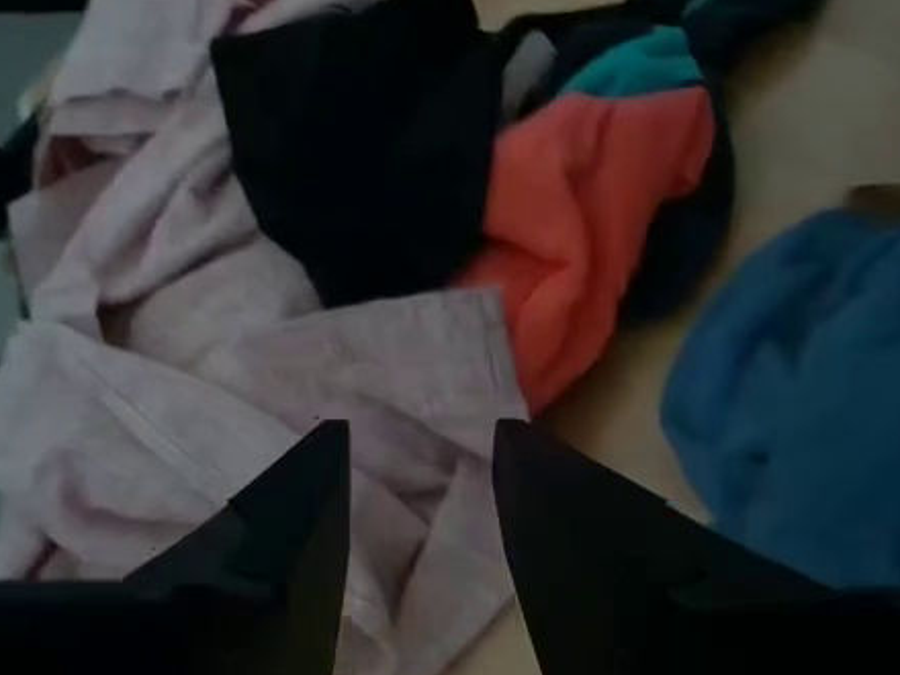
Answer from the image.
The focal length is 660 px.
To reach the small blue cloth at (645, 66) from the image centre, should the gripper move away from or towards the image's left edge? away from
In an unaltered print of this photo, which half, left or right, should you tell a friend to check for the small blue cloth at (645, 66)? right
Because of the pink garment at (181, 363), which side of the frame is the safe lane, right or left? right
